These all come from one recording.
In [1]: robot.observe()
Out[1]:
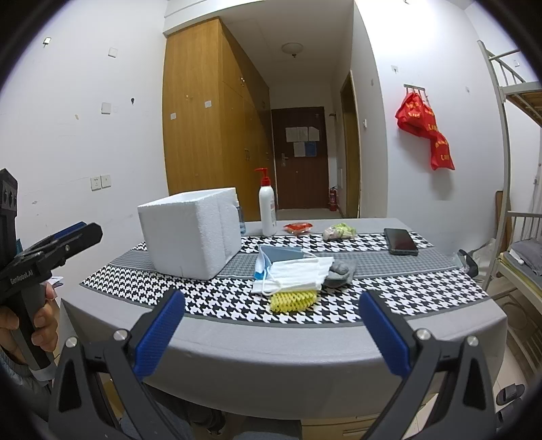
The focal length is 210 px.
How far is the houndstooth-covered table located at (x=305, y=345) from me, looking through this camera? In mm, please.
The camera is 226 millimetres from the houndstooth-covered table located at (x=305, y=345).
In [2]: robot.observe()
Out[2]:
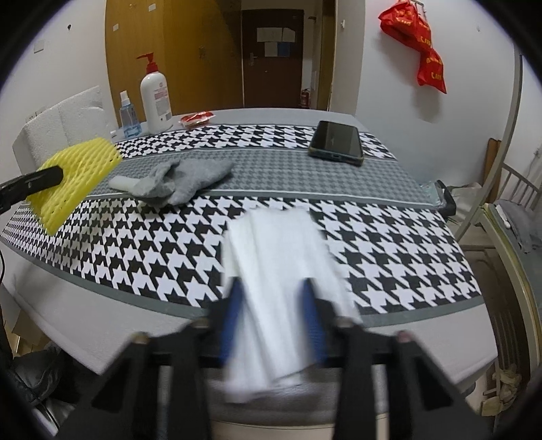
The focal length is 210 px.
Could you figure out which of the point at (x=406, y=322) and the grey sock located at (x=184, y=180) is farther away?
The grey sock located at (x=184, y=180) is farther.
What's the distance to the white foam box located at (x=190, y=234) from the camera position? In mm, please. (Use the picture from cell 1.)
It's roughly 364 millimetres from the lens.
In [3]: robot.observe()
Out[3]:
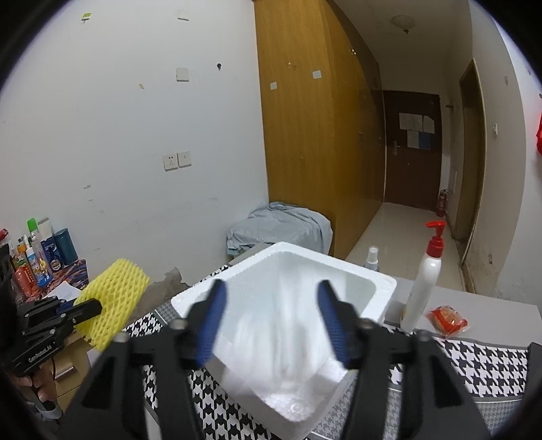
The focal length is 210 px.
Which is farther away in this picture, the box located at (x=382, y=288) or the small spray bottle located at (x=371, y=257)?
The small spray bottle, it's more distant.
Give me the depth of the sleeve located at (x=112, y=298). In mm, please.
162 millimetres.
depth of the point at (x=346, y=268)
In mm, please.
225 millimetres from the camera.
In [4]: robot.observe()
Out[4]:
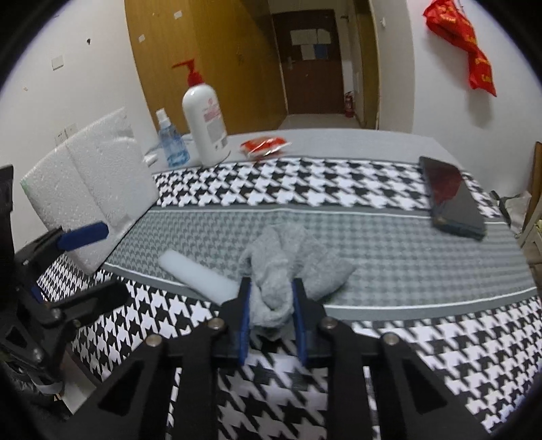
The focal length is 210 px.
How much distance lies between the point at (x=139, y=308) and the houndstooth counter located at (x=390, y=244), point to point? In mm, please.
Roughly 239 millimetres.
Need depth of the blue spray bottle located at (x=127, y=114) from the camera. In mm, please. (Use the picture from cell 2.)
The camera is 361 millimetres from the blue spray bottle located at (x=127, y=114).
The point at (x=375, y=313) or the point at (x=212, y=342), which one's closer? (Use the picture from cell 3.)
The point at (x=212, y=342) is nearer the lens.
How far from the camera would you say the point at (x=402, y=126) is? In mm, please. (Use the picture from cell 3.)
It's 2671 millimetres away.
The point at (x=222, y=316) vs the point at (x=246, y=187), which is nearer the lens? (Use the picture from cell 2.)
The point at (x=222, y=316) is nearer the lens.
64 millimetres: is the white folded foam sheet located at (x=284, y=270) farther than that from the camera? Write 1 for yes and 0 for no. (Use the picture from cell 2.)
1
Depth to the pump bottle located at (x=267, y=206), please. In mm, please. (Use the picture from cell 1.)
About 587 millimetres.
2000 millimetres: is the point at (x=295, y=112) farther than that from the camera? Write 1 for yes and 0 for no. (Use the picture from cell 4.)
1
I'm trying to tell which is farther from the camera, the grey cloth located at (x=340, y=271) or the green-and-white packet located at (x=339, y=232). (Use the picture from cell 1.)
the green-and-white packet
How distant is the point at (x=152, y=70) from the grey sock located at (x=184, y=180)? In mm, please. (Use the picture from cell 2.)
~346 millimetres
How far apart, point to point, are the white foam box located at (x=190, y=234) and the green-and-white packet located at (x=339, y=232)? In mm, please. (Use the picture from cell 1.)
Somewhere around 372 millimetres.
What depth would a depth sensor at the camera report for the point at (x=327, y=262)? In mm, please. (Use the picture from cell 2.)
Its depth is about 134 millimetres.
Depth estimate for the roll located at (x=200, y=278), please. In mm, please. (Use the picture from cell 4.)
Close to 163 millimetres.
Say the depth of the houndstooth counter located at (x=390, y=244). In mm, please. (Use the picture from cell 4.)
Estimated at 166 millimetres.
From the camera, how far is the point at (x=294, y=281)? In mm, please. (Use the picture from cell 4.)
113 millimetres, roughly.
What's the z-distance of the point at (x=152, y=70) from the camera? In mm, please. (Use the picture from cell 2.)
I'd estimate 285 millimetres.
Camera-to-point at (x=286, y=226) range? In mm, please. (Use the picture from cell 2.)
Estimated at 148 millimetres.
